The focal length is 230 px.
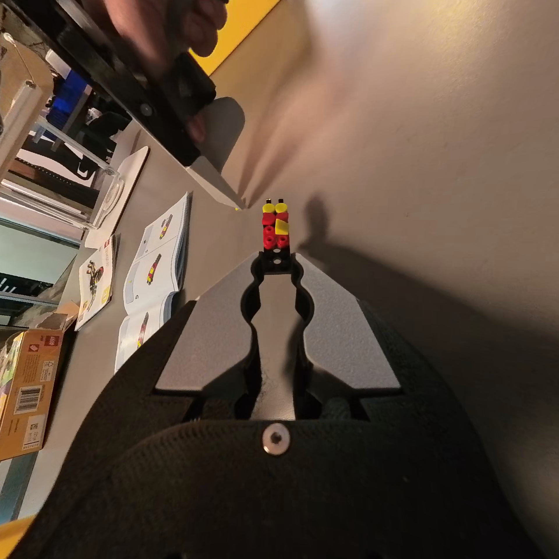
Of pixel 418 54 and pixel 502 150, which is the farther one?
pixel 418 54

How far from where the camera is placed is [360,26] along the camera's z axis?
206 millimetres

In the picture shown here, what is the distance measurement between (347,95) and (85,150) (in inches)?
21.33

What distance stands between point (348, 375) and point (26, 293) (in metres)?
5.99

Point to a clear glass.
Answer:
(111, 187)

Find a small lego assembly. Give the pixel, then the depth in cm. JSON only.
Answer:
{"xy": [276, 230], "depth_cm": 14.2}

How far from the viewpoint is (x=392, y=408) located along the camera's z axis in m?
0.06

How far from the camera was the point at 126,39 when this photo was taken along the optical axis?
0.12 metres

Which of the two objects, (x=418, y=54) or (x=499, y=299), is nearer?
(x=499, y=299)

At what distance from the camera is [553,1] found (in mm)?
121

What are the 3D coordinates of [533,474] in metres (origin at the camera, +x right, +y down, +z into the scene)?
(0.085, 0.065, 0.079)

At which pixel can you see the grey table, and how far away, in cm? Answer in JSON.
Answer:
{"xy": [423, 151], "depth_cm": 13.7}

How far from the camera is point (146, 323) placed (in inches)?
9.20

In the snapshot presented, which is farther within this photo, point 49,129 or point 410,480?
point 49,129

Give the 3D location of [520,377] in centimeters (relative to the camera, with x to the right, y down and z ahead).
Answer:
(9.0, 3.7, 8.7)

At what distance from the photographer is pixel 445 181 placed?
0.12 meters

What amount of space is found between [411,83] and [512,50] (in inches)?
1.93

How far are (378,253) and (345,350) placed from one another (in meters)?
0.08

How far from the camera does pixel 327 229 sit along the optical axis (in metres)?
0.16

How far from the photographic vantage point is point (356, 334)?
81 millimetres

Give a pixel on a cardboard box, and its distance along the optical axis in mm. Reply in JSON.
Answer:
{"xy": [27, 390], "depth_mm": 319}

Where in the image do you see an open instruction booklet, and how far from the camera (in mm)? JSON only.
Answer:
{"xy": [160, 266], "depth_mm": 260}
